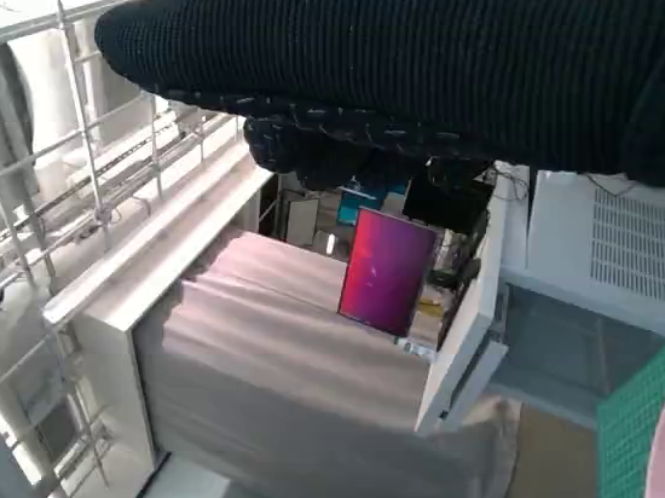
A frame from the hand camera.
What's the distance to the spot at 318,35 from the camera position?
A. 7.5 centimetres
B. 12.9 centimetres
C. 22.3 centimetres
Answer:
A
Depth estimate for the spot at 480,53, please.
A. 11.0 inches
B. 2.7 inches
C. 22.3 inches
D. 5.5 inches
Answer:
B
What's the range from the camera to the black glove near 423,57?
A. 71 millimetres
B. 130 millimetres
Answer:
A
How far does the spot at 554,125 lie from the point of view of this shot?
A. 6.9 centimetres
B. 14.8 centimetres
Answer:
A
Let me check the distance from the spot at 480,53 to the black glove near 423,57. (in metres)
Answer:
0.008 metres
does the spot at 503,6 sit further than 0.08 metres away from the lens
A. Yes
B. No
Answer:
B
